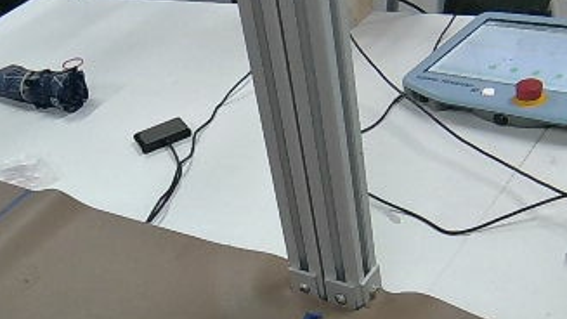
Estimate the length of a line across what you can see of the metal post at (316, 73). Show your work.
Actual span ≈ 6.4 cm
Edge pixels: (255, 85), (350, 67)
Span in pixels = √((350 - 255)² + (85 - 67)²) = 97 px
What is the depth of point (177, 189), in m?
1.017
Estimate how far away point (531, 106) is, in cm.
91.1
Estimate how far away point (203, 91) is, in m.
1.216
